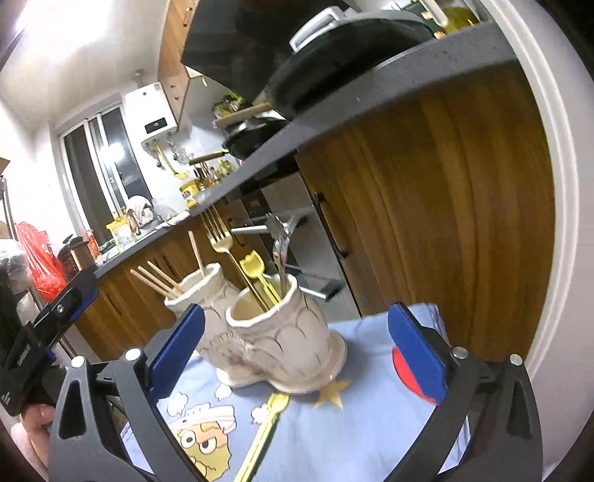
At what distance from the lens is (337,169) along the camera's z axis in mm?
376

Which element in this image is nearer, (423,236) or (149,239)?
(423,236)

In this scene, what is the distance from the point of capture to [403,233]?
336 millimetres

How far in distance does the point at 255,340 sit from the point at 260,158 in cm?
41.8

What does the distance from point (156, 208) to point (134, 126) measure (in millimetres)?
743

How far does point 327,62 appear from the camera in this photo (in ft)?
0.72

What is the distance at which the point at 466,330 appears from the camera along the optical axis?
29.9 centimetres

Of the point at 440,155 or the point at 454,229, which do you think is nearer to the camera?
the point at 440,155

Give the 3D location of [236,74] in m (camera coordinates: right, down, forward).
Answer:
(-0.325, -0.945, 0.996)

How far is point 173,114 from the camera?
59.79 inches

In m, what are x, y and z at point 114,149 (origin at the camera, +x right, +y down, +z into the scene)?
(-1.684, -0.879, 1.515)

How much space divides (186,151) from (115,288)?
127.5 centimetres

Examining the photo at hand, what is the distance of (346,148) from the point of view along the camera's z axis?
33.6cm

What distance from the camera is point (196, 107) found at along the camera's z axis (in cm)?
143.0

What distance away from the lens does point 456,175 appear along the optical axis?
21.7 centimetres

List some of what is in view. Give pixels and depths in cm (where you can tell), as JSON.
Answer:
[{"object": "blue cartoon-print cloth", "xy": [334, 441]}, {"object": "gold fork", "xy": [219, 237], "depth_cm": 27.0}, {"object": "yellow plastic spoon", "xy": [261, 433], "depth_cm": 17.7}]

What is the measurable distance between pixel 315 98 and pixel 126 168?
2098 millimetres

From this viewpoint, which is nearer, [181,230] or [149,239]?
[149,239]
